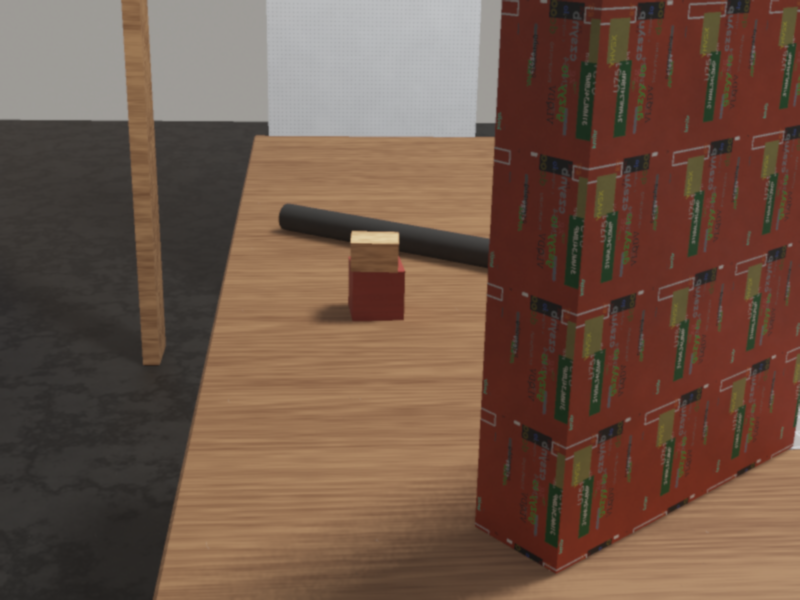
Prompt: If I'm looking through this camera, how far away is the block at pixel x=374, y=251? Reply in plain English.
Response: Maybe 77.2 centimeters.

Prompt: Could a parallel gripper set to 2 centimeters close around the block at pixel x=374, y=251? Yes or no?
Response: no

